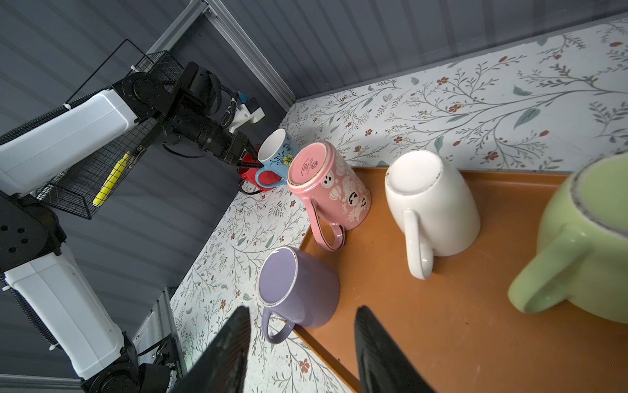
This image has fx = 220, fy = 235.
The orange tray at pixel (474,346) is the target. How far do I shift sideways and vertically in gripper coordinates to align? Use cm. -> 15.4 cm to the right, 11.7 cm down
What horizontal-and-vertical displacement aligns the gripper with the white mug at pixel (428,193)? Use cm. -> 10.9 cm to the right, 0.1 cm up
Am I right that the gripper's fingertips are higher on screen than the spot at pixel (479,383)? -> yes
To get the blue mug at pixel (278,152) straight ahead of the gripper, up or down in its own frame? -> down
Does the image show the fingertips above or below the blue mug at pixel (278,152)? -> below
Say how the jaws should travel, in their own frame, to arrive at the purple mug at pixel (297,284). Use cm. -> 1.0 cm to the left, 11.9 cm down, 12.6 cm forward
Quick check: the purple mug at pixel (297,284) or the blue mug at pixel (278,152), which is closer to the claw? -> the purple mug
